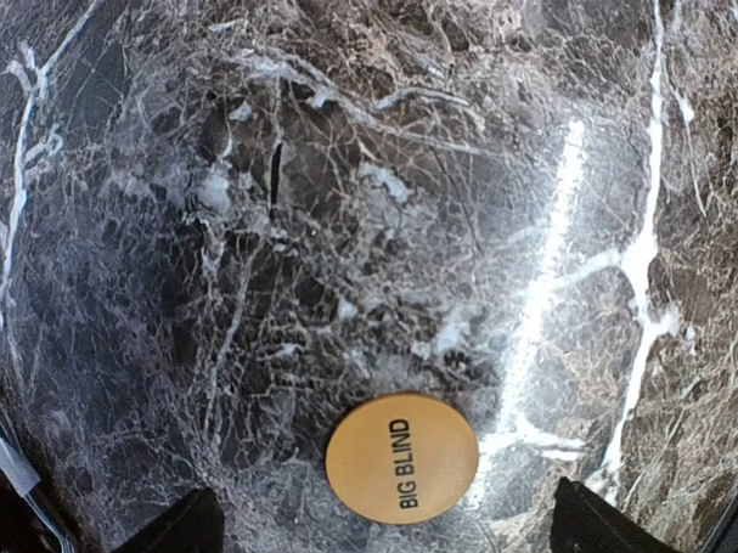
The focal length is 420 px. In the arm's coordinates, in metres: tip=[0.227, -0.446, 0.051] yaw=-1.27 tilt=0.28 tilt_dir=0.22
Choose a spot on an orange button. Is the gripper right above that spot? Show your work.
Orange button: pixel (403, 455)
Where the gripper would land: (384, 452)
Error right in the image ≈ 0.006 m
Error up in the image ≈ -0.001 m
Image right, in the arm's axes = (cos(yaw), sin(yaw)) = (cos(-1.27), sin(-1.27)) = (0.296, -0.955)
Image up, in the arm's axes = (-sin(yaw), cos(yaw)) = (0.955, 0.296)
Move = error right * image right + error up * image up = 0.006 * (0.296, -0.955) + (-0.001) * (0.955, 0.296) = (0.001, -0.006) m
New position = tip + move = (0.227, -0.446) + (0.001, -0.006) = (0.228, -0.452) m
Length of the move = sqrt(0.001^2 + (-0.006)^2) = 0.006 m
Lined up (within 0.02 m)? 0.006 < 0.02, so yes
